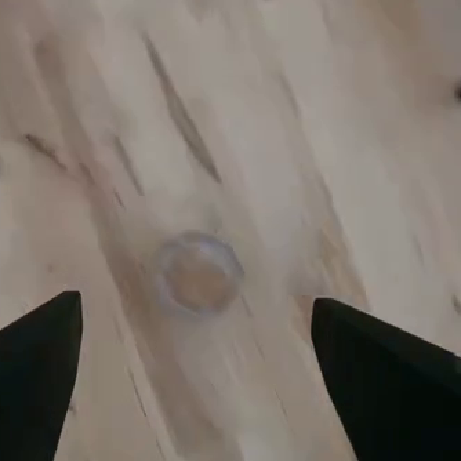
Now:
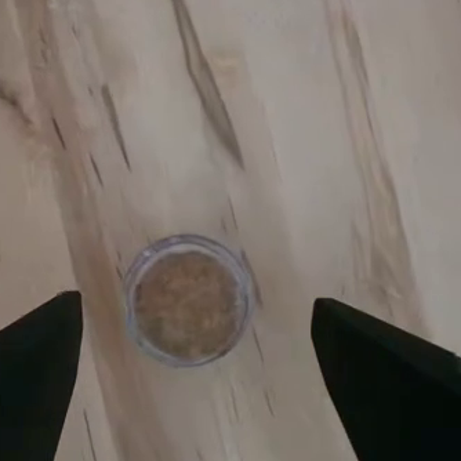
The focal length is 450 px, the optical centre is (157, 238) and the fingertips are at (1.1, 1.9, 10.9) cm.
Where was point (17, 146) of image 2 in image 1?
[57, 186]
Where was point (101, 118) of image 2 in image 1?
[116, 159]
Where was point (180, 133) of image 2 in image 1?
[173, 164]
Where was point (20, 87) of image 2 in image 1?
[54, 144]
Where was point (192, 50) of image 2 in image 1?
[174, 104]
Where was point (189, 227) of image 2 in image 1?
[189, 230]
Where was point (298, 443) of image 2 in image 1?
[283, 372]
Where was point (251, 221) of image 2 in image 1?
[231, 220]
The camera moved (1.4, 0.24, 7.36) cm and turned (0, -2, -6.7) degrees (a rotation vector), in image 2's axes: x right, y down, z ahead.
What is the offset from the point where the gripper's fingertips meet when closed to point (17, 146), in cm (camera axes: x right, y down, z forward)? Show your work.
In image 1: (57, 186)
Lens distortion: small
With the camera's turn undone = (57, 186) rotated by (0, 2, 6.7) degrees = (80, 176)
Parallax in x = 80 − 17 = 63 px
Pixels from centre = 80 − 157 = -77 px
Depth = (focal length × move right − pixels from centre × move ahead) ÷ parallax = (450 × 1.4 − (-77) × 7.36) ÷ 63 = (630 − (-566.72)) ÷ 63 = 1196.72 ÷ 63 = 19.0 cm
Right of the camera = (x − centre x) × depth ÷ focal length = (17 − 157) × 19.0 ÷ 450 = -5.9 cm
Down from the camera = (y − centre y) × depth ÷ focal length = (146 − 238) × 19.0 ÷ 450 = -3.9 cm
Offset = (right, down, depth) − fingertips = (-5.9, -3.9, 19.0) − (1.1, 1.9, 10.9) = (-7.0, -5.8, 8.1) cm
Would closing now pinch that exact spot? no
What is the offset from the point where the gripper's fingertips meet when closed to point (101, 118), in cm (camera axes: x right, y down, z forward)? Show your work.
In image 1: (116, 159)
Lens distortion: small
With the camera's turn undone = (116, 159) rotated by (0, 2, 6.7) degrees = (141, 156)
Parallax in x = 141 − 101 = 40 px
Pixels from centre = 141 − 157 = -16 px
Depth = (focal length × move right − pixels from centre × move ahead) ÷ parallax = (450 × 1.4 − (-16) × 7.36) ÷ 40 = (630 − (-117.76)) ÷ 40 = 747.76 ÷ 40 = 18.7 cm
Right of the camera = (x − centre x) × depth ÷ focal length = (101 − 157) × 18.7 ÷ 450 = -2.3 cm
Down from the camera = (y − centre y) × depth ÷ focal length = (118 − 238) × 18.7 ÷ 450 = -5.0 cm
Offset = (right, down, depth) − fingertips = (-2.3, -5.0, 18.7) − (1.1, 1.9, 10.9) = (-3.4, -6.9, 7.8) cm
Would closing now pinch that exact spot? no
